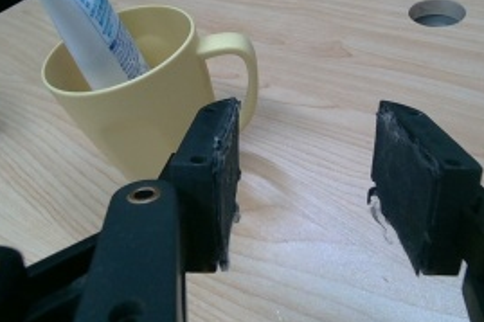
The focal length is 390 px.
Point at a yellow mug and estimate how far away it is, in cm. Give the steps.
Pixel: (134, 116)
Opposite edges: (80, 126), (239, 34)
Apparent size = √((239 - 80)² + (126 - 34)²) = 184 px
True size ≈ 9.9 cm
Distance from the camera = focal length × true size / apparent size = 390 × 9.9 / 184 = 21.0 cm
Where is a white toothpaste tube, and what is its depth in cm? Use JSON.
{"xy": [99, 42], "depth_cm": 19.1}
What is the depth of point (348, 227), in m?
0.23
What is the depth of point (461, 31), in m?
0.34
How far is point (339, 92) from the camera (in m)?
0.31
